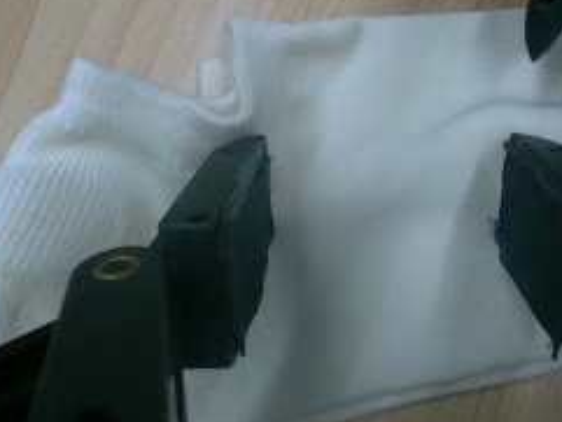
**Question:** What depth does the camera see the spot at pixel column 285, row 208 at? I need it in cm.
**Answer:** 10.0 centimeters.

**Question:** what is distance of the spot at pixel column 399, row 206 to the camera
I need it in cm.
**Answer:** Approximately 9.6 centimeters.

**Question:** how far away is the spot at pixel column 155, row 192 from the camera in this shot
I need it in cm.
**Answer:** Its depth is about 9.8 centimeters.

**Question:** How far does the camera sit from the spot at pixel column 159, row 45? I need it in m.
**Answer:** That's 0.134 meters.

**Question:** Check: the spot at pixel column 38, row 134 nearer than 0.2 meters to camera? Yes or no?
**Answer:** yes

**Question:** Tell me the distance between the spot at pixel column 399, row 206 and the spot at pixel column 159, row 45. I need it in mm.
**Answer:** 78 millimeters

